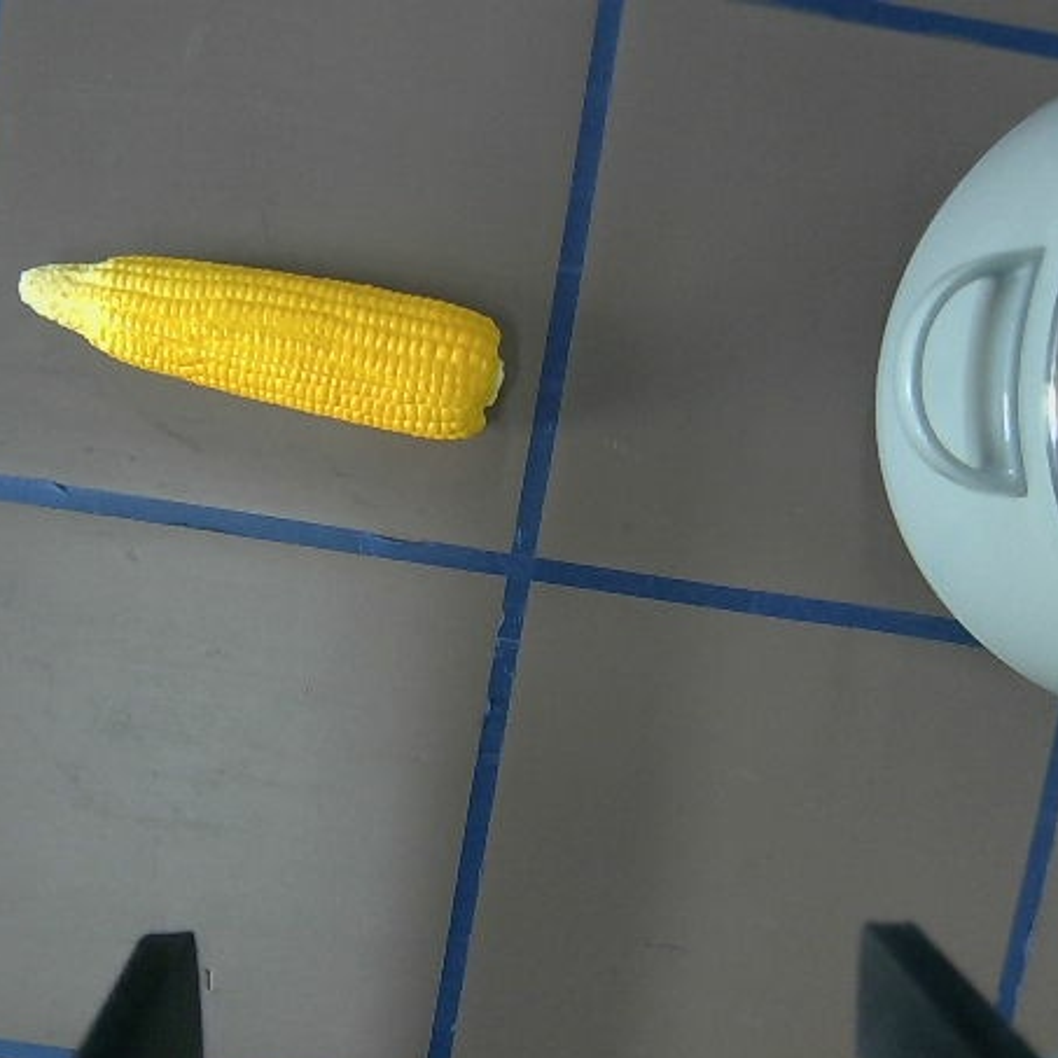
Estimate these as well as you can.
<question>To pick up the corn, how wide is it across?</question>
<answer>4.7 cm</answer>
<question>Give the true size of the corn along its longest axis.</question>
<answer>18.4 cm</answer>
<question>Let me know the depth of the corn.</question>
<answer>38.9 cm</answer>
